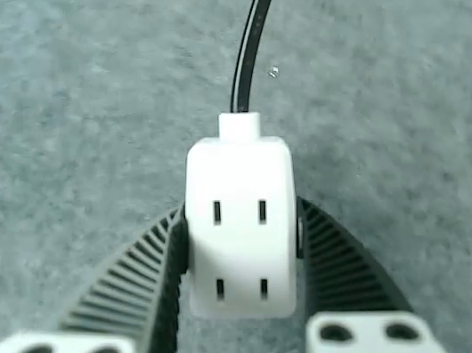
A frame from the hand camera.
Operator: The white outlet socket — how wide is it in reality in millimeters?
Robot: I'd put it at 30 mm.
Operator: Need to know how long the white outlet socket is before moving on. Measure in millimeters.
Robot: Best guess, 56 mm.
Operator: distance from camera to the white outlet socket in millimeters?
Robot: 109 mm from the camera.
